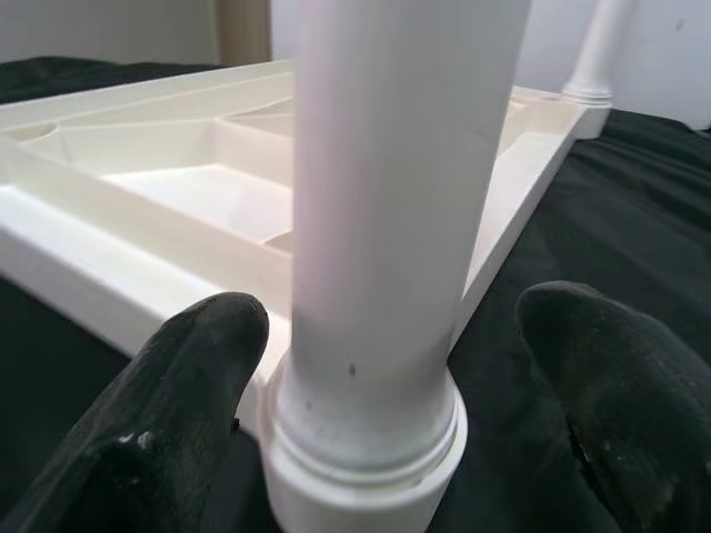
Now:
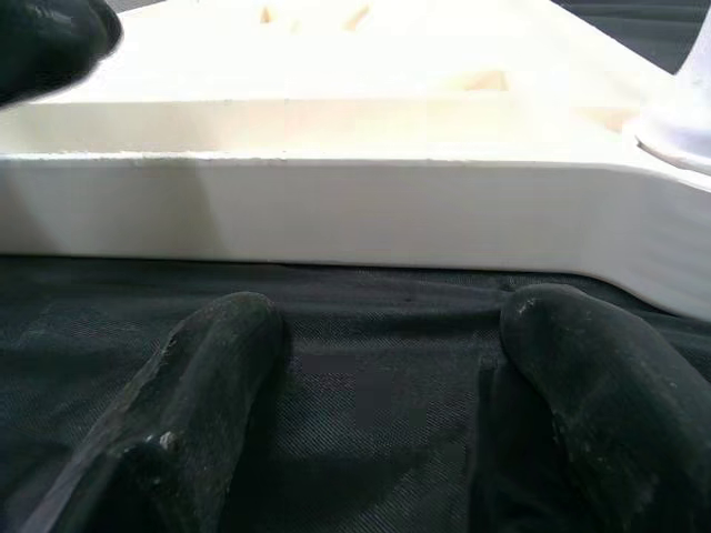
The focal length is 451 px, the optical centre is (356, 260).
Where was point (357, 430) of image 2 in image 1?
out of view
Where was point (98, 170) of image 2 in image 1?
out of view
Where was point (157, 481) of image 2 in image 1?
on the gripper
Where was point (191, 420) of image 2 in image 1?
on the gripper
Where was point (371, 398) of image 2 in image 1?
out of view
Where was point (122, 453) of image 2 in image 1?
on the gripper
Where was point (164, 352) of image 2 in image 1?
on the gripper
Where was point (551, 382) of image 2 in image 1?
on the gripper
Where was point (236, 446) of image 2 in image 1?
on the gripper
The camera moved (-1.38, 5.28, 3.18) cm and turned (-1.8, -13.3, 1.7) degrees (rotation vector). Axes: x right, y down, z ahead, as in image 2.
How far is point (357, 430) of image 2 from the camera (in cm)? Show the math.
Same point in image 1: out of view, so can't triangulate
Depth by eye ~ 9.0 cm
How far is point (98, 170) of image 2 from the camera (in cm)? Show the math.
Same point in image 1: out of view, so can't triangulate
Depth by eye ~ 11.4 cm
